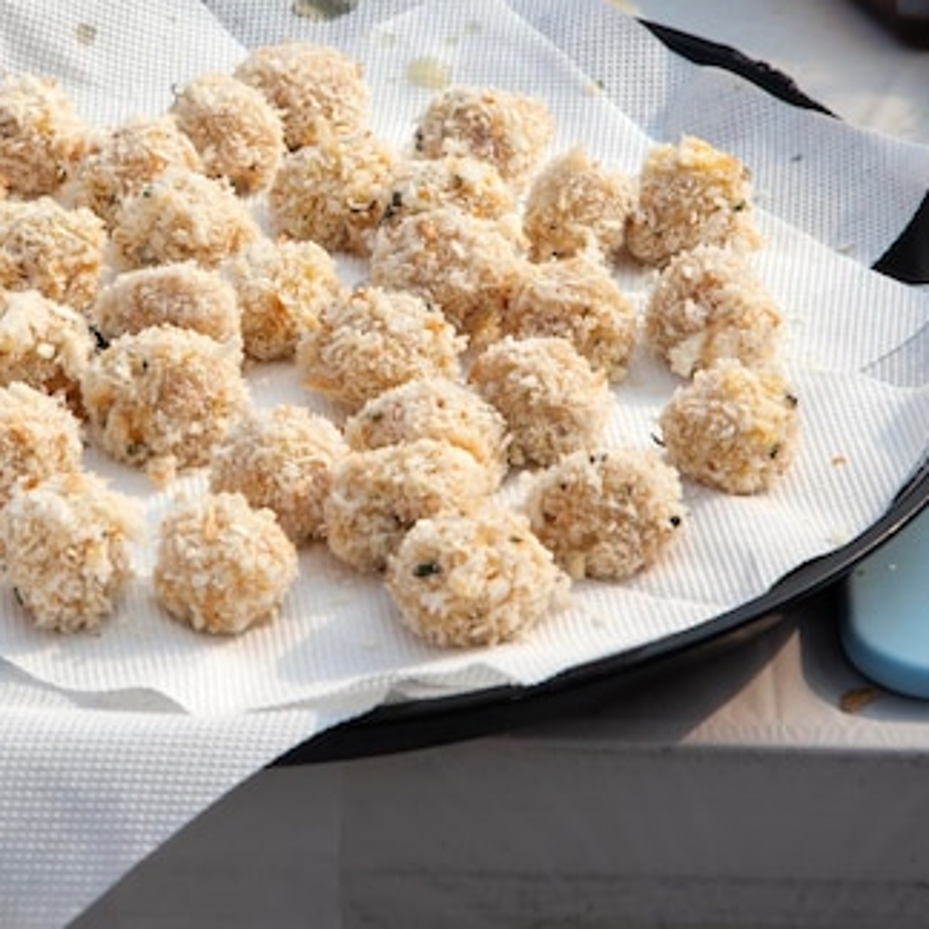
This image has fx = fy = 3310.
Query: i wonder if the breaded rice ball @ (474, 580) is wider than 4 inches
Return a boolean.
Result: false
